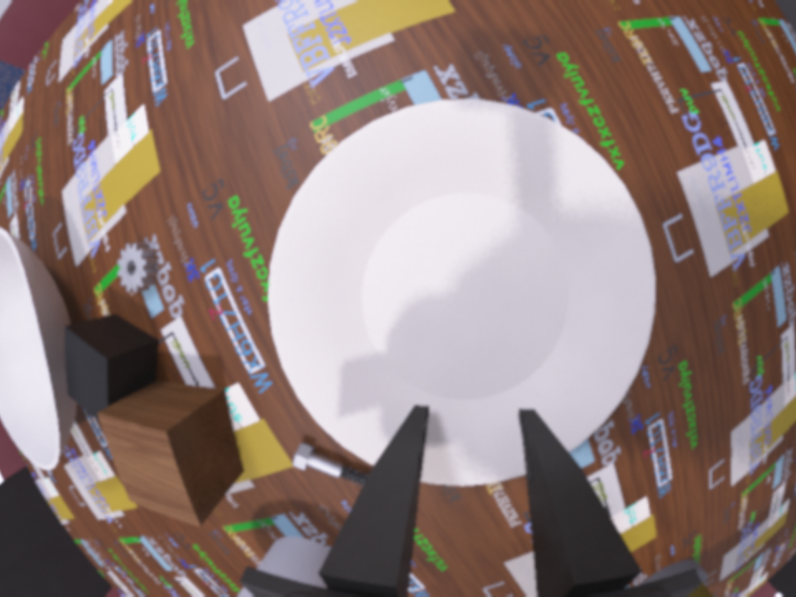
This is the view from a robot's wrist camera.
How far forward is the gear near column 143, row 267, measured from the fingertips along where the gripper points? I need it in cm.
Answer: 1.0
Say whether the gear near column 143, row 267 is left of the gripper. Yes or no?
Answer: yes
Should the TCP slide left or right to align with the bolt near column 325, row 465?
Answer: left
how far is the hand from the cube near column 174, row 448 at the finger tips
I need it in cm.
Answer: 13.1
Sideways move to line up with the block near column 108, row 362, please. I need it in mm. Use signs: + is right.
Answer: -170
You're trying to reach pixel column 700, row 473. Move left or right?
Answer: right
